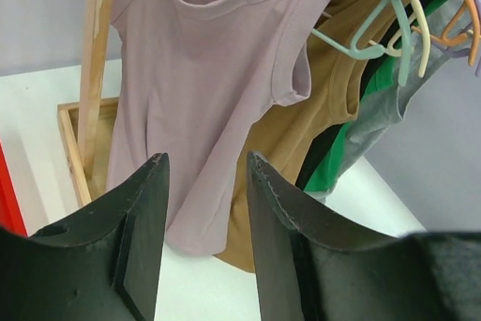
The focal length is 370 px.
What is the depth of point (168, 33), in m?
0.446
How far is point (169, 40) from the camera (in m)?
0.453
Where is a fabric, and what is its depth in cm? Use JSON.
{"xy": [215, 55], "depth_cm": 42.4}
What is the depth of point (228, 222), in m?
0.610
